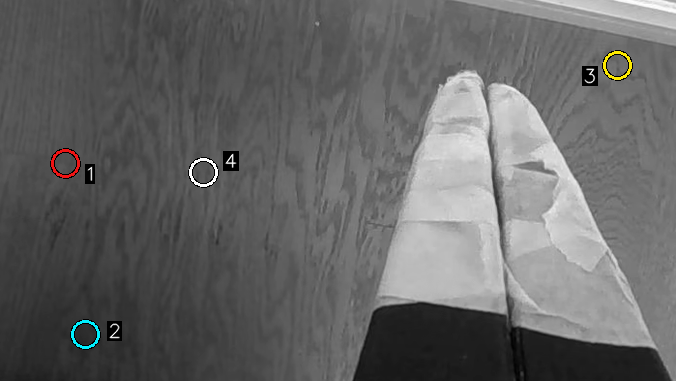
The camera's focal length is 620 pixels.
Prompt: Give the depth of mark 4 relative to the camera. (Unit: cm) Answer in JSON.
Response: {"result_cm": 58.3}

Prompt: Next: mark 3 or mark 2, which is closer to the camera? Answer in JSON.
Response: {"result": "mark 3"}

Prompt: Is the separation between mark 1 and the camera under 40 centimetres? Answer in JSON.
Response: {"result": false}

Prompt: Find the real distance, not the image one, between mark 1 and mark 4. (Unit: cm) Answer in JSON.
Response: {"result_cm": 12.5}

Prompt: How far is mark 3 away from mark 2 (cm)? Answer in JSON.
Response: {"result_cm": 53.5}

